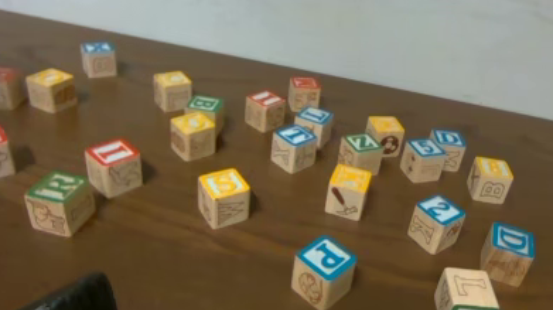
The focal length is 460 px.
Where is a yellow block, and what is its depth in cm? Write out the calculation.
Pixel: (222, 183)
Endpoints: (205, 188), (244, 178)
Size in the image = sqrt((244 - 205)^2 + (188 - 178)^2) = 40 px
True size: about 2.9 cm
Depth = focal length * true size / size in the image = 460 * 2.9 / 40 = 33.4 cm
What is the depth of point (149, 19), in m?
0.62
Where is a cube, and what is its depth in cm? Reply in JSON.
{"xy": [467, 307], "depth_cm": 28.4}
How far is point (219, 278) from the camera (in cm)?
30.8
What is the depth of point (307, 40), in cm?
61.1
